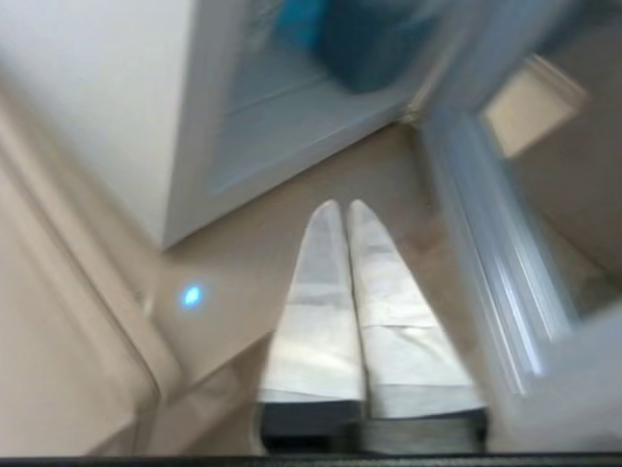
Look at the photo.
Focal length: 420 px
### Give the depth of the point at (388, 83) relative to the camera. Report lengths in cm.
44.8 centimetres

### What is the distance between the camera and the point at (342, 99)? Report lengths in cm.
41.6 centimetres

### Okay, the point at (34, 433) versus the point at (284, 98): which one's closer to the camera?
the point at (34, 433)

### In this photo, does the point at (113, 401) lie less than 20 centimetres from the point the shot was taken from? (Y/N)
N

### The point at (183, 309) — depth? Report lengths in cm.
28.9 centimetres

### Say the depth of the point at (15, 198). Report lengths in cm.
27.0 centimetres

